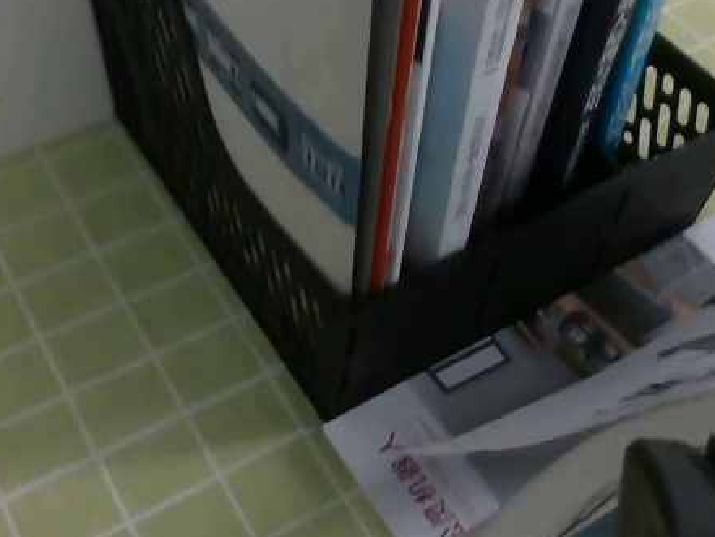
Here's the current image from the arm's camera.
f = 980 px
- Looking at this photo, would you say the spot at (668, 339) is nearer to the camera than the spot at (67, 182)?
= yep
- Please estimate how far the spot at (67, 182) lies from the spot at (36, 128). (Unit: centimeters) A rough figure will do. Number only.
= 4
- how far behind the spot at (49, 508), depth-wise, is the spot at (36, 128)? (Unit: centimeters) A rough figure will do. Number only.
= 14
